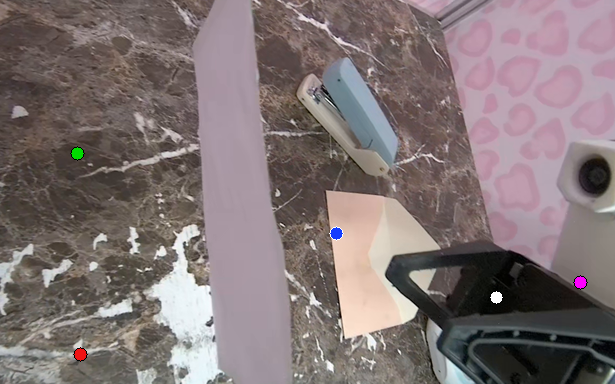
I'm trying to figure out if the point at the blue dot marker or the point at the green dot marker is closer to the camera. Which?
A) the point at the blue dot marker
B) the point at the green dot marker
B) the point at the green dot marker
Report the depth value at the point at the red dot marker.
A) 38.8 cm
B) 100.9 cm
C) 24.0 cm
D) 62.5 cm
C) 24.0 cm
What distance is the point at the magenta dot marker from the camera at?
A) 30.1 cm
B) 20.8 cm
B) 20.8 cm
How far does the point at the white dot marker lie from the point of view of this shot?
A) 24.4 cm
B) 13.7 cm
A) 24.4 cm
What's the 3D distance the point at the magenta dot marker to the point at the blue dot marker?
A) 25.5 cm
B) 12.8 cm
A) 25.5 cm
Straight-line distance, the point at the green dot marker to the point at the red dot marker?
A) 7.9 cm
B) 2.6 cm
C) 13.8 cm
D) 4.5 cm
C) 13.8 cm
